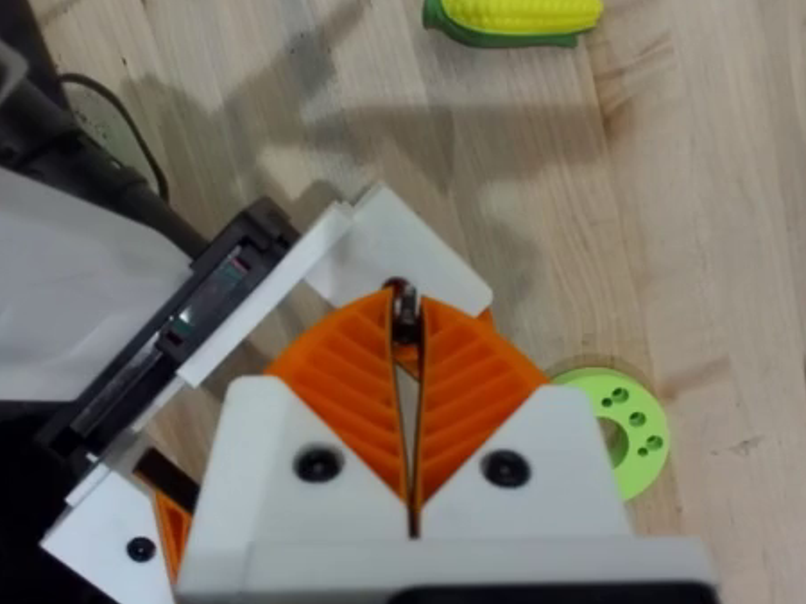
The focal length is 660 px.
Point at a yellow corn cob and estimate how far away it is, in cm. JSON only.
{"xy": [509, 9], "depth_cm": 32.4}
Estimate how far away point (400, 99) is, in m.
0.365
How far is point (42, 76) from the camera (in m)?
0.352
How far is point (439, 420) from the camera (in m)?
0.133
